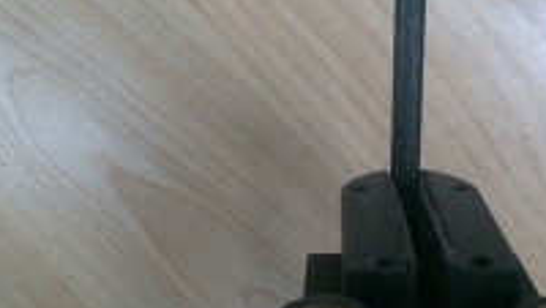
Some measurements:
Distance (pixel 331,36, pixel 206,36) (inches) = 1.5
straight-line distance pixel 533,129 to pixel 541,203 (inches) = 0.9
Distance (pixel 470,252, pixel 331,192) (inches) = 4.1
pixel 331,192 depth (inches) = 7.1
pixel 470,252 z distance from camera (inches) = 3.1
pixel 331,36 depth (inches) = 6.8
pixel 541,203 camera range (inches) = 6.6
